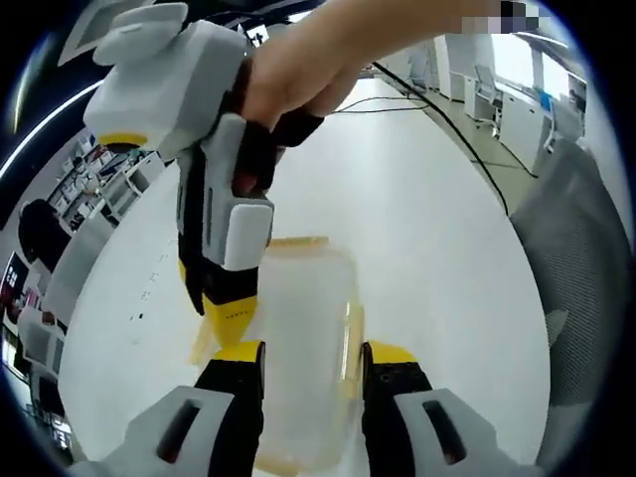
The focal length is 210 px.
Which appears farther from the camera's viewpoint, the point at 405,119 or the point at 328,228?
the point at 405,119

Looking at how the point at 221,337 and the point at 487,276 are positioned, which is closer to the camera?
the point at 221,337

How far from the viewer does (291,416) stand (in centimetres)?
14.2

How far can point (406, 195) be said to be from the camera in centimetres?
28.2

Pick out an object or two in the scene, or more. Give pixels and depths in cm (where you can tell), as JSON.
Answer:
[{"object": "white tabletop", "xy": [436, 247], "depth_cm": 21.6}, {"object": "clear plastic food container", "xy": [303, 348]}]

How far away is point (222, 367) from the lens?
74mm

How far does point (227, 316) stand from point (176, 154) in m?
0.104

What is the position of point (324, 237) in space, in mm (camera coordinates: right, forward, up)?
(12, 265, 11)

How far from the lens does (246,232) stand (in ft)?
0.265

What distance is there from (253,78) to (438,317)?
0.226 meters

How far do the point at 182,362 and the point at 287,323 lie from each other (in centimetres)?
15.2

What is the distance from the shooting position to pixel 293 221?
0.987 ft

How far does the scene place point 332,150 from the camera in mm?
421

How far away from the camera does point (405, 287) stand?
0.649 ft

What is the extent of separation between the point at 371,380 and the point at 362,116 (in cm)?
66.9

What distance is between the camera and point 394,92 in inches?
29.25

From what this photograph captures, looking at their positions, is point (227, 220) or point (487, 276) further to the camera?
point (487, 276)

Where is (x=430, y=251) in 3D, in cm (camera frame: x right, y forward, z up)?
(13.3, 21.5, -0.7)
